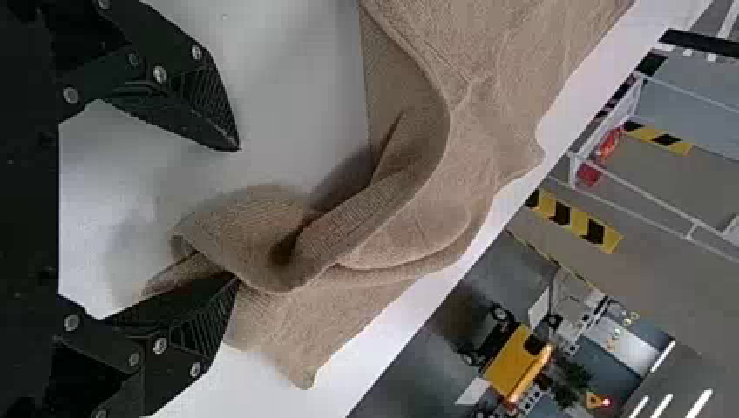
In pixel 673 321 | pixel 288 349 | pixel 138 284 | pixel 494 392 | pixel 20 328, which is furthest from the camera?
pixel 494 392

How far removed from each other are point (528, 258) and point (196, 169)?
4535mm

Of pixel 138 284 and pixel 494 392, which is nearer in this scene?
pixel 138 284

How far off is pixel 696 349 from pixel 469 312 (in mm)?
1883

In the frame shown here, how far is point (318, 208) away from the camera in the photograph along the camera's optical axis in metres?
0.267

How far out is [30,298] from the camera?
100 mm

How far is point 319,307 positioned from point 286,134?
6.69 inches

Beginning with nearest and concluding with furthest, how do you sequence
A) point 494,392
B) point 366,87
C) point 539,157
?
1. point 366,87
2. point 539,157
3. point 494,392

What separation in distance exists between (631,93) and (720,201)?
0.661m

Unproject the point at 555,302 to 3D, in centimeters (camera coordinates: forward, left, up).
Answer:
(748.2, -357.5, -188.7)

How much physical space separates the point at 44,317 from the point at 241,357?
0.216 meters

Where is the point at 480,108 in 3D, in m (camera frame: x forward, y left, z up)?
(0.321, -0.089, 0.084)

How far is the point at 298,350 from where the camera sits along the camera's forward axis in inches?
13.49

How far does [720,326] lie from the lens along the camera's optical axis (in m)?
1.763

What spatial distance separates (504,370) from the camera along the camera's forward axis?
402.2 cm

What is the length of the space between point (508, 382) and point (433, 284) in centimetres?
409.9

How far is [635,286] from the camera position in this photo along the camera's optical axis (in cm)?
205.1

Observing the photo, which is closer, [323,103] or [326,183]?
[323,103]

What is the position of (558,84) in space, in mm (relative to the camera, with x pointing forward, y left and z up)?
(410, -200, 134)

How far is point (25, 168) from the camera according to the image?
0.099 meters

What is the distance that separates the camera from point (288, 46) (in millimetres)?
189

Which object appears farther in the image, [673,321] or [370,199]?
[673,321]

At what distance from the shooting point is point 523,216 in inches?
95.04
